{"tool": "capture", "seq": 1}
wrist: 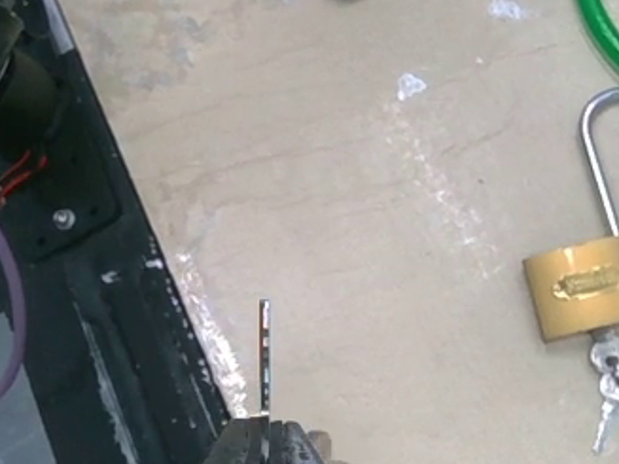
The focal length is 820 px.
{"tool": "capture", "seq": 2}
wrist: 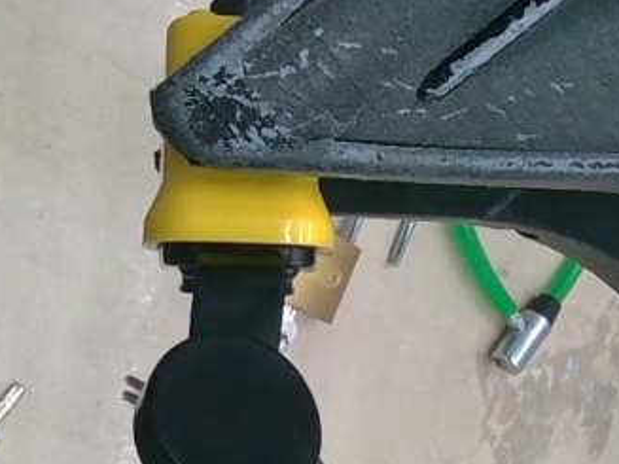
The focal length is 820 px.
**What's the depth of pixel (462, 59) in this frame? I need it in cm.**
11.5 cm

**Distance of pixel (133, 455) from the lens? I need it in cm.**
40.1 cm

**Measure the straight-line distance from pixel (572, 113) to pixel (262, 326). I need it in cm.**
5.3 cm

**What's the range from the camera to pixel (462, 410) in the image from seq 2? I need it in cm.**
53.4 cm

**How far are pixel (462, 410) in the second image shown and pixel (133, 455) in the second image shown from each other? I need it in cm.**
23.1 cm

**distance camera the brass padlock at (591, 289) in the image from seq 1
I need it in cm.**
42.2 cm

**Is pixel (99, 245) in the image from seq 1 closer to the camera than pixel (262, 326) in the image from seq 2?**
No

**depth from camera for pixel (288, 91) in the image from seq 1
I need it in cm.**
51.6 cm

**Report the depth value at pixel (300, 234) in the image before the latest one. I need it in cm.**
48.8 cm

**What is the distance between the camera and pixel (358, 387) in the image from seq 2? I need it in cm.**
48.1 cm

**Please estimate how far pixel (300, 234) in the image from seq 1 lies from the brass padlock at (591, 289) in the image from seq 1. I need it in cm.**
16.5 cm

